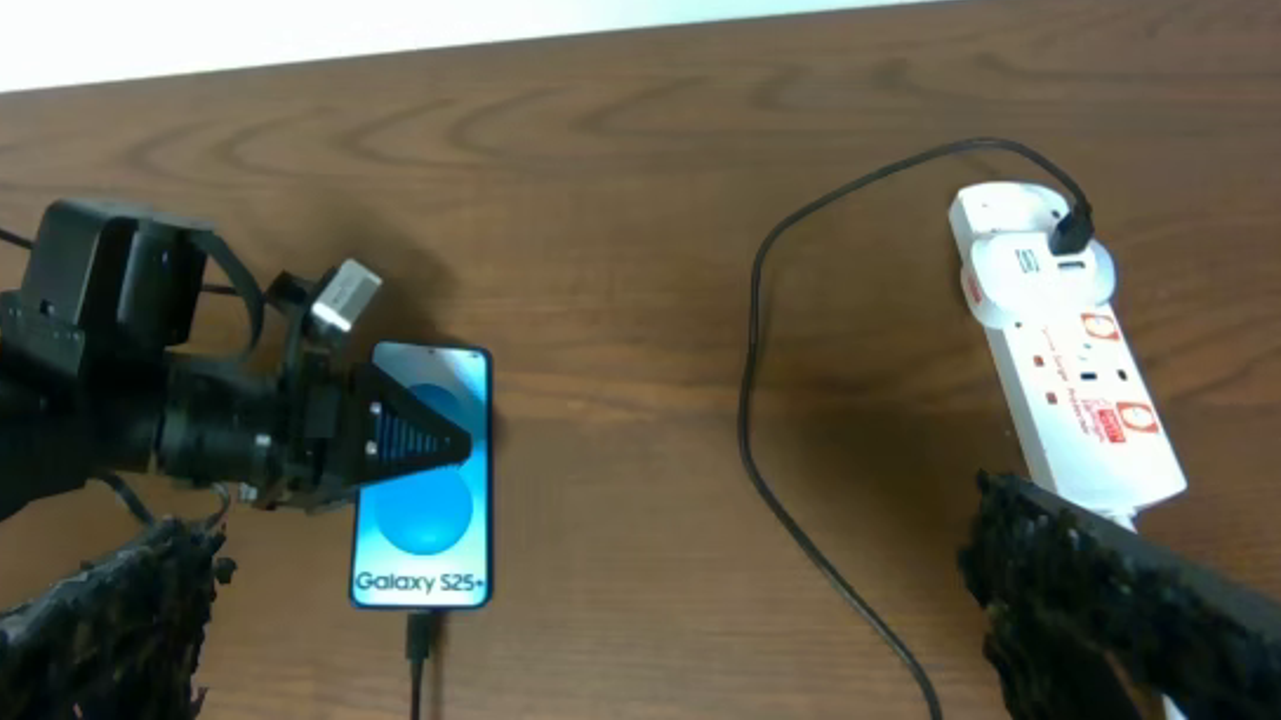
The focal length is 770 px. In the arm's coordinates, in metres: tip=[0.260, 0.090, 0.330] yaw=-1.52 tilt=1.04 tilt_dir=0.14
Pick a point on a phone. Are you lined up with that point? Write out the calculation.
Phone: pixel (422, 518)
Where the gripper would land if it went straight down: below the image
Offset right in the image ≈ -0.126 m
Offset up in the image ≈ 0.117 m
Image right, in the arm's axes = (cos(yaw), sin(yaw)) = (cos(-1.52), sin(-1.52)) = (0.051, -0.999)
Image up, in the arm's axes = (-sin(yaw), cos(yaw)) = (0.999, 0.051)
Move = offset right × image right + offset up × image up = -0.126 × (0.051, -0.999) + 0.117 × (0.999, 0.051) = (0.110, 0.132) m
Target = tip + move = (0.260, 0.090) + (0.110, 0.132) = (0.370, 0.222) m
Length of the move = √(0.110² + 0.132²) = 0.172 m
Lined up (within 0.02 m)? 0.172 ≥ 0.02, so no
